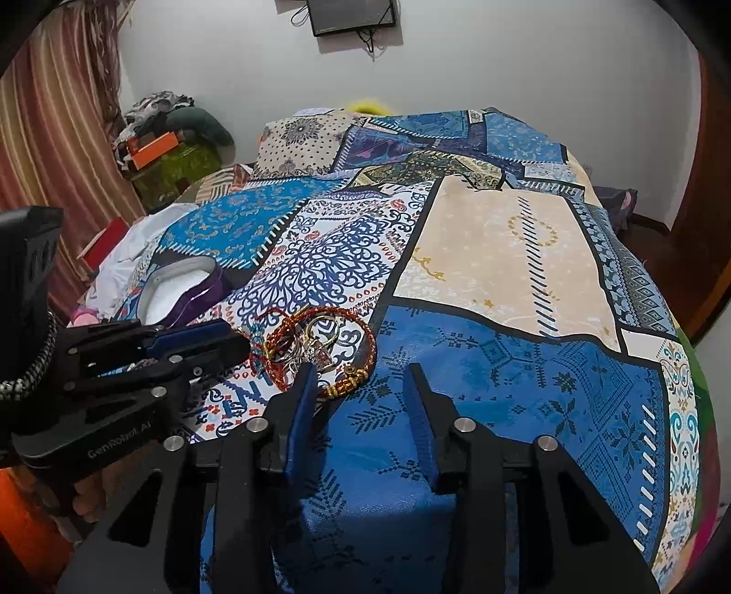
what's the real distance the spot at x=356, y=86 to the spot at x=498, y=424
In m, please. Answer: 1.534m
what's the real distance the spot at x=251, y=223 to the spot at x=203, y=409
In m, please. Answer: 0.268m
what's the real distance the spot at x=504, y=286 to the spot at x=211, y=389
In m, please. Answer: 0.195m
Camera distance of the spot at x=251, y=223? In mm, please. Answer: 333mm
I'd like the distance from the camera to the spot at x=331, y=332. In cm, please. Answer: 15.9cm
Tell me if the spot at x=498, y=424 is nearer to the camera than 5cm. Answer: No
